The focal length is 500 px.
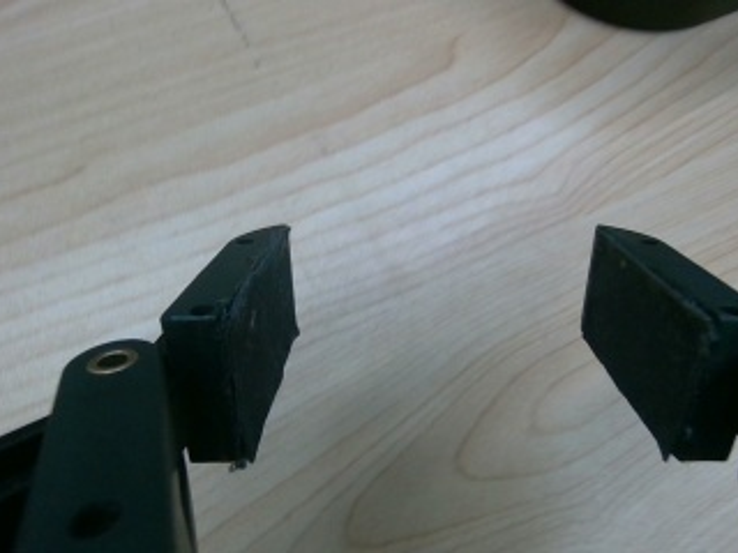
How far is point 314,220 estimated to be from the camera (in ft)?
0.492

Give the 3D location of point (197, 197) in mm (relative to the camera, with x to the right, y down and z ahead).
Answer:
(-51, -24, 154)

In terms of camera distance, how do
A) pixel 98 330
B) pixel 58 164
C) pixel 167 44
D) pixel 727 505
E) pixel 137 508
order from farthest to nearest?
pixel 167 44 > pixel 58 164 > pixel 98 330 > pixel 727 505 > pixel 137 508

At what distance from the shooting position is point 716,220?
0.481ft

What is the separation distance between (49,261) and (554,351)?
141 mm

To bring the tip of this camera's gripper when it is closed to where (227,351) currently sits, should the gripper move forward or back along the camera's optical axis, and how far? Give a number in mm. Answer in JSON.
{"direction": "back", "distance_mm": 35}

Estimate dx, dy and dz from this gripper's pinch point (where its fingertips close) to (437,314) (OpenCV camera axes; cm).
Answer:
(0.0, 0.8, 2.5)

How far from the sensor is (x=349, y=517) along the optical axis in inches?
4.52

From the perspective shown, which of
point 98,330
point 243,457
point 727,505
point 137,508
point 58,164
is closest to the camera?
point 137,508

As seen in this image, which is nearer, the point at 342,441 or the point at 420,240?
the point at 342,441

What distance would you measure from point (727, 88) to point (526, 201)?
0.095m

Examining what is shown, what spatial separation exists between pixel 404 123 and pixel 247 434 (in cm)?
11.8

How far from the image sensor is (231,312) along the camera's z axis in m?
0.077

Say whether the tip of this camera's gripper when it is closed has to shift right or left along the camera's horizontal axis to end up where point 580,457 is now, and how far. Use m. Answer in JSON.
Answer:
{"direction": "right", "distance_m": 0.033}

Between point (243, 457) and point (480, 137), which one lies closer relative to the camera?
point (243, 457)

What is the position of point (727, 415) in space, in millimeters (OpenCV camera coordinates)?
(54, 21, 71)

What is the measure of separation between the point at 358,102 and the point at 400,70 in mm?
21

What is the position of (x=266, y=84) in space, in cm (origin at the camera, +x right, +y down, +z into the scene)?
(-3.5, -6.6, 17.5)

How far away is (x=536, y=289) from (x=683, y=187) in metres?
0.064

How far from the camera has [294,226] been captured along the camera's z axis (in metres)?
0.149

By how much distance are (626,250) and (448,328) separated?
5.5 centimetres

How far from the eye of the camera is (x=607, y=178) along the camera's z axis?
0.155 meters

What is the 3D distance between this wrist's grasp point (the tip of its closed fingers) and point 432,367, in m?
0.029

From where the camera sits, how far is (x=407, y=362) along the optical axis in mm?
130

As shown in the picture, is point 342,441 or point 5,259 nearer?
point 342,441

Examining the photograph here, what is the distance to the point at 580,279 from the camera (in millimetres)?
139

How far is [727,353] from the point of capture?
68 millimetres
